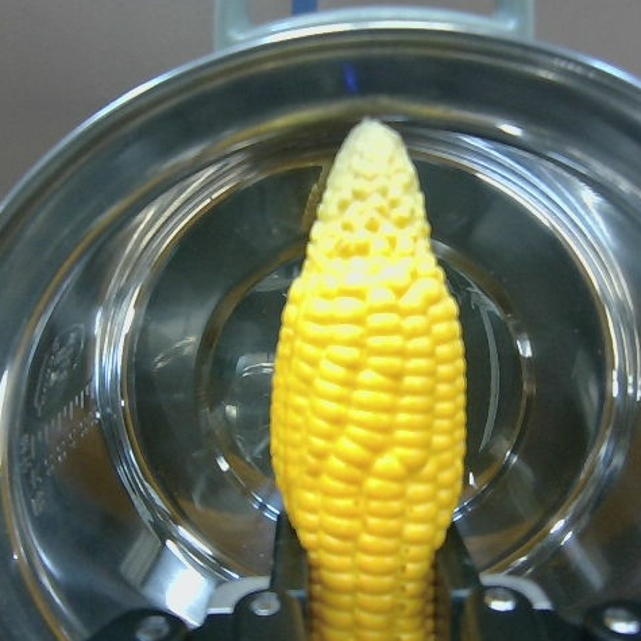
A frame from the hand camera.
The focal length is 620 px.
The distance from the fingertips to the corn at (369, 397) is 60 millimeters.
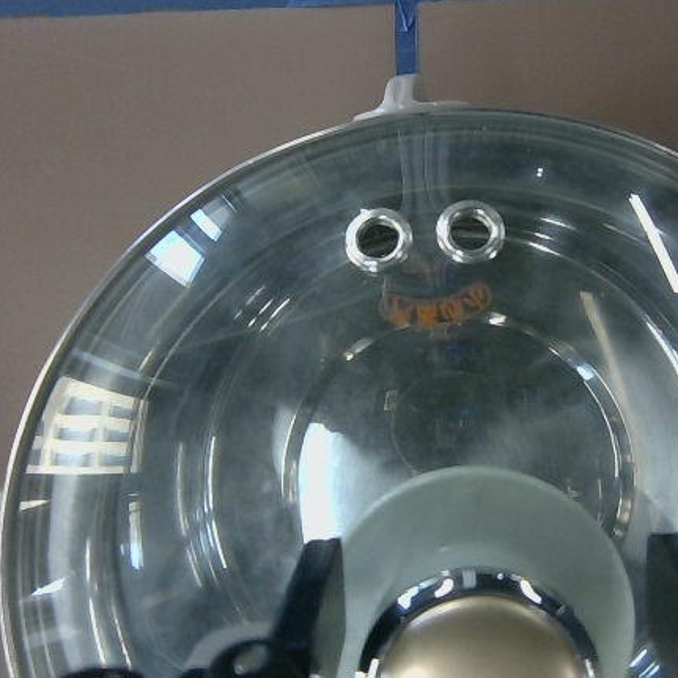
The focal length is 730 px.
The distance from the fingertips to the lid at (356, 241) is 102 millimeters.
